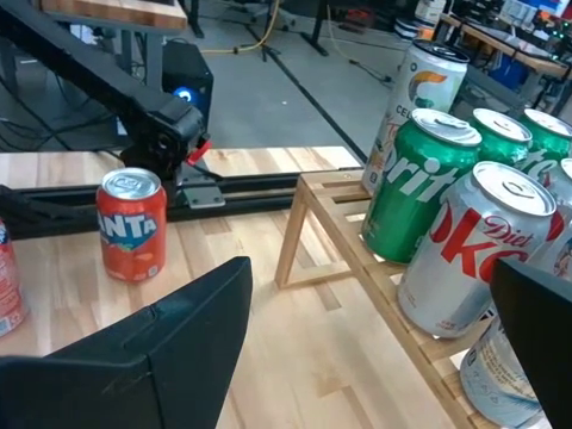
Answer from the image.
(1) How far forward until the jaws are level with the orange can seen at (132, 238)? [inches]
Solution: 10.5
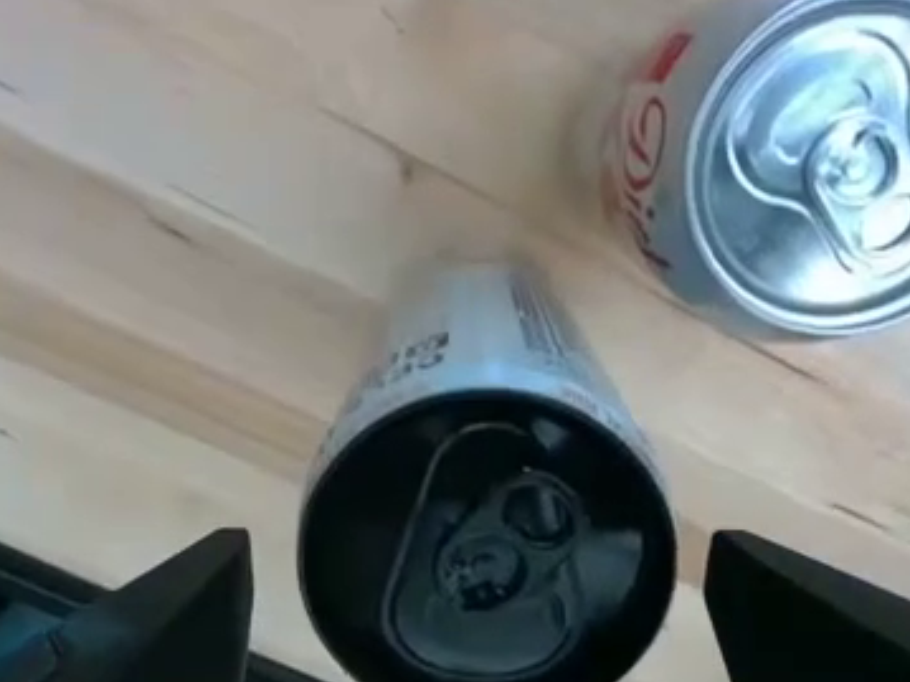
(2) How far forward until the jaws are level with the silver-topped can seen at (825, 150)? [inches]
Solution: 1.5
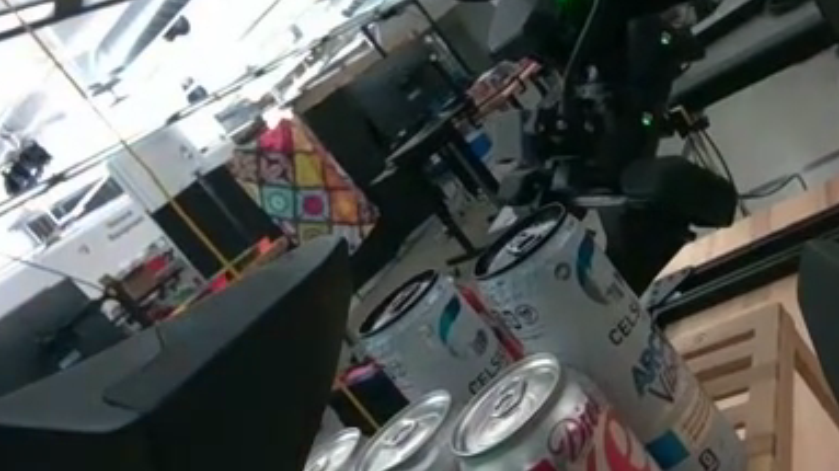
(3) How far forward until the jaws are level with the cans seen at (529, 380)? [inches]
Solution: 5.5
